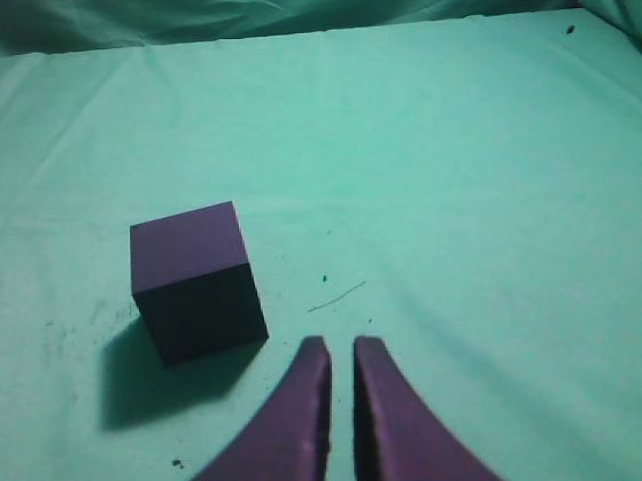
**How far is it from the spot at (432, 48) over to the spot at (347, 142)?
(1) 99 millimeters (2) 195 millimeters**
(2) 195 millimeters

**Say whether the small cube at pixel (192, 281) is located less than 400 millimeters from the camera that shot this.
(1) No (2) Yes**
(2) Yes

**The spot at (590, 404) further away than the spot at (72, 147)?
(1) No (2) Yes**
(1) No

